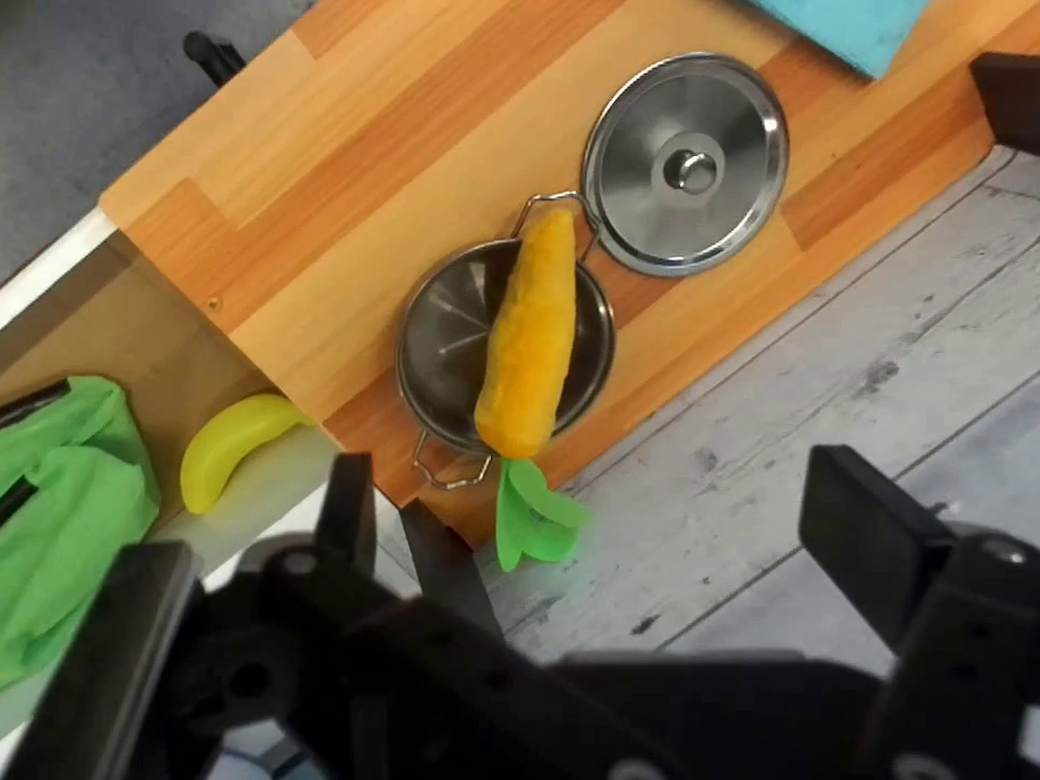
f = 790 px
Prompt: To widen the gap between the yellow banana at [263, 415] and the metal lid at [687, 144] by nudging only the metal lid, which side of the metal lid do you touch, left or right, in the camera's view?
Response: Left

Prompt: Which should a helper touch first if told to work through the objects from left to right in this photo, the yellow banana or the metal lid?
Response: The yellow banana

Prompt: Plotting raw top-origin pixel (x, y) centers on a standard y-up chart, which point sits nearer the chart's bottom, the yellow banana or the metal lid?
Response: The metal lid

